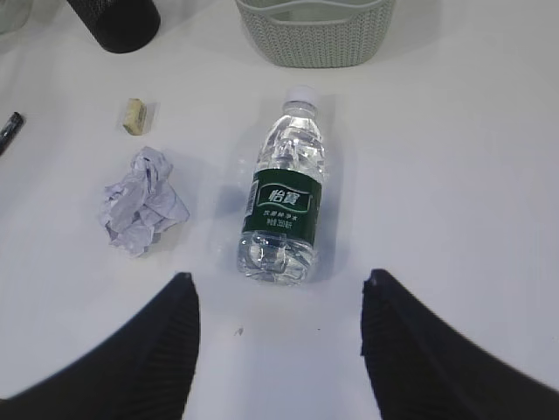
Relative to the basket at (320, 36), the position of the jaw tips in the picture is lower.
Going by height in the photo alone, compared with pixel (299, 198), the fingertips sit lower.
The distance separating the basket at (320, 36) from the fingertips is 318 mm.
